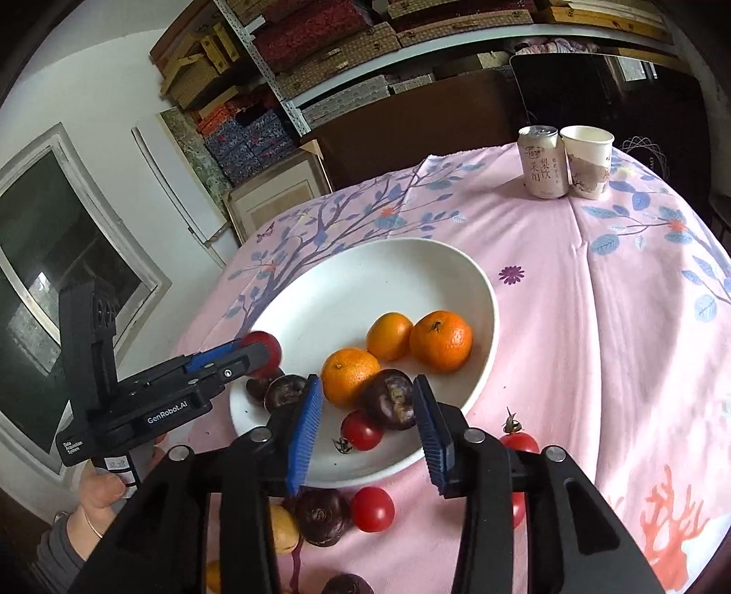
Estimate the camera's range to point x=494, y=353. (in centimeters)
Close to 16.4 cm.
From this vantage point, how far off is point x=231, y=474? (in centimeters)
It's roughly 5.9 cm from the lens.
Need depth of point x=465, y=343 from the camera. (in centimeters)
Approximately 18.2 cm.
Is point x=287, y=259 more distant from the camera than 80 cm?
No
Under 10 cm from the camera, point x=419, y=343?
No
